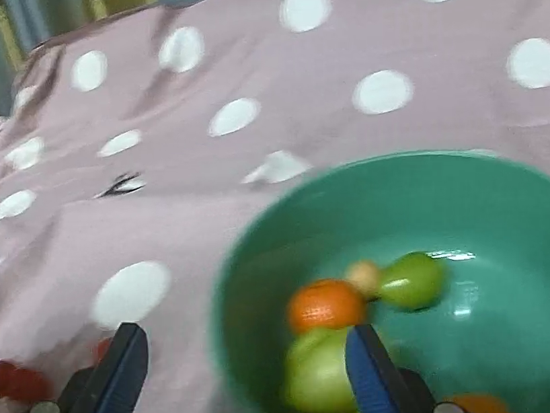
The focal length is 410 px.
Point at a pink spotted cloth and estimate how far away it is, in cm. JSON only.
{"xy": [153, 129], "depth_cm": 62.0}
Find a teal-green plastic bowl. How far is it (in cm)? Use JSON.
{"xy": [534, 321], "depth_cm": 19.7}
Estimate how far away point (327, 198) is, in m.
0.252
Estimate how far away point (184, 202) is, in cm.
37.0
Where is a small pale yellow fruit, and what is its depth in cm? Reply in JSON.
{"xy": [362, 275], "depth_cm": 25.1}
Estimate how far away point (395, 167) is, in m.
0.246
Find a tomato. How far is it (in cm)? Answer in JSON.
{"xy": [325, 303], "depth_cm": 22.2}
